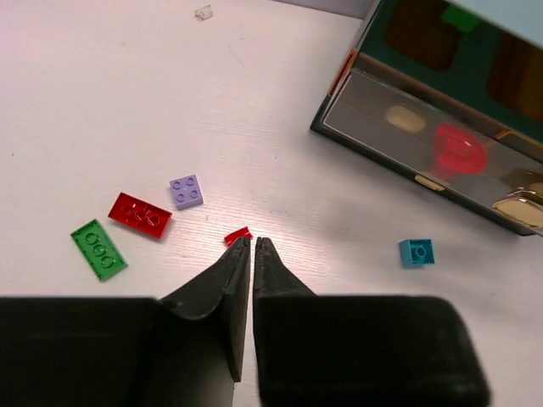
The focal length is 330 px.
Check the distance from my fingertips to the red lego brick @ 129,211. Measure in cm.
28.0 centimeters
